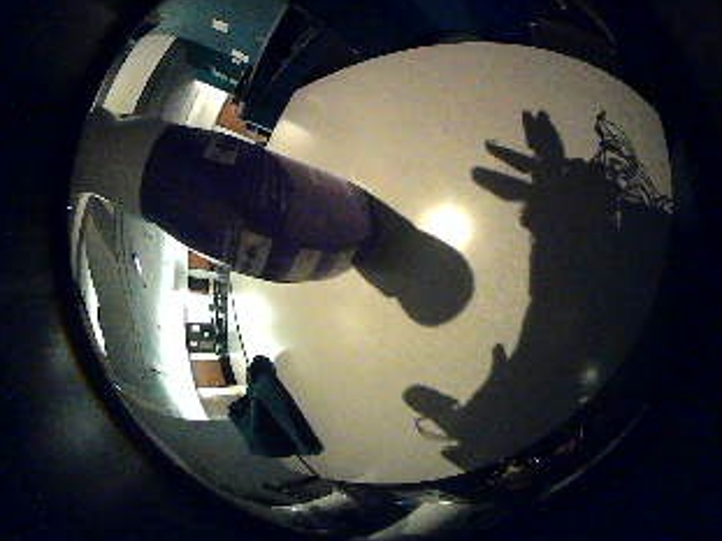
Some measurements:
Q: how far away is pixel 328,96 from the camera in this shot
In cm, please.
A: 20.2 centimetres.
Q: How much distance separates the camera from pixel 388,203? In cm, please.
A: 12.2 centimetres.
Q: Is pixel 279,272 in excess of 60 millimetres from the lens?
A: Yes.
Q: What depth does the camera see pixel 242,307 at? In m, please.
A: 0.506 metres.
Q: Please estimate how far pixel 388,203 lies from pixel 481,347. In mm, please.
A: 113 millimetres.
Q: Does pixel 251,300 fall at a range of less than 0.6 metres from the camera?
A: Yes.
